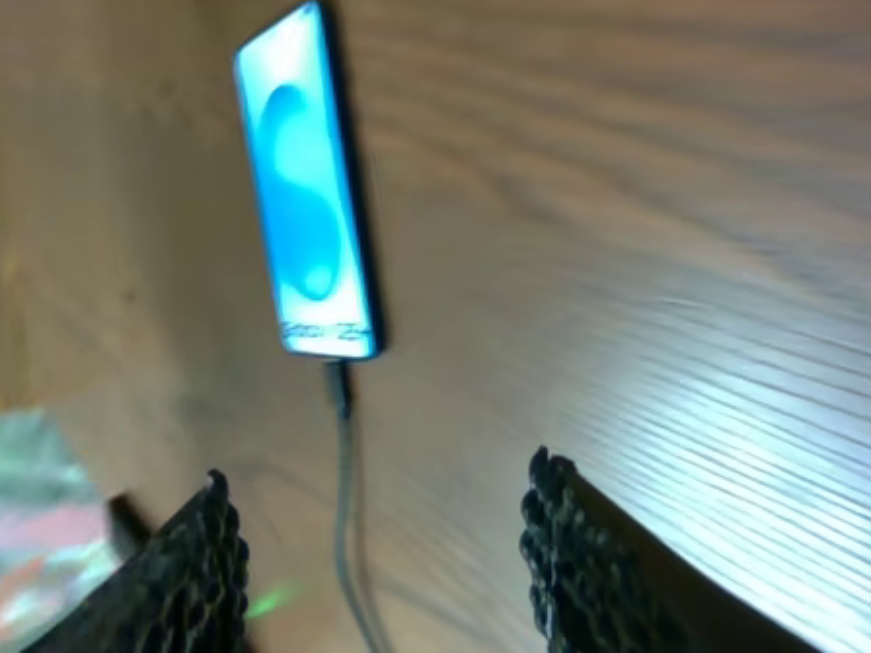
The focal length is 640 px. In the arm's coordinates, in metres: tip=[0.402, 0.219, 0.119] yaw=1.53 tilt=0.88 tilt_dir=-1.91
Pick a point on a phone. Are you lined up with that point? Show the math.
Phone: pixel (293, 98)
Spot straight below the gripper: (711, 363)
Offset right in the picture ~ -0.180 m
Offset up in the picture ~ 0.085 m
Picture right, in the arm's axes = (cos(yaw), sin(yaw)) = (cos(1.53), sin(1.53)) = (0.041, 0.999)
Picture up, in the arm's axes = (-sin(yaw), cos(yaw)) = (-0.999, 0.041)
Move = offset right * picture right + offset up * picture up = -0.180 * (0.041, 0.999) + 0.085 * (-0.999, 0.041) = (-0.092, -0.176) m
New position = tip + move = (0.402, 0.219) + (-0.092, -0.176) = (0.310, 0.043) m
Distance to move = sqrt((-0.092)**2 + (-0.176)**2) = 0.199 m
Lined up (within 0.02 m)? 0.199 >= 0.02, so no
